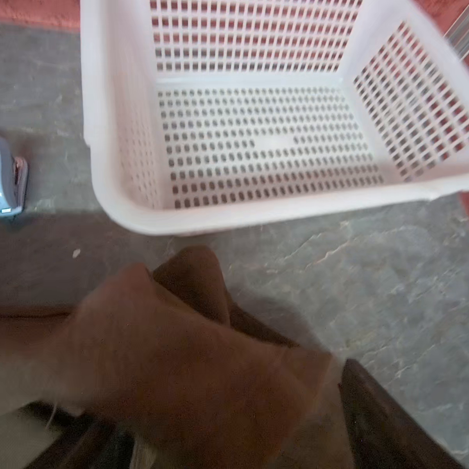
**Question:** Forward distance along the approach axis, fingertips to the white perforated basket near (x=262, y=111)? (Unit: cm) Roughly is fine. Answer in JSON.
**Answer:** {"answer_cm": 30}

**Question:** I need to point straight at the white perforated basket. How much left/right, how much up/down? (Unit: cm) Roughly is fine. Answer in JSON. Use signs: + is right and up.
**Answer:** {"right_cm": 3, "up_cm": 6}

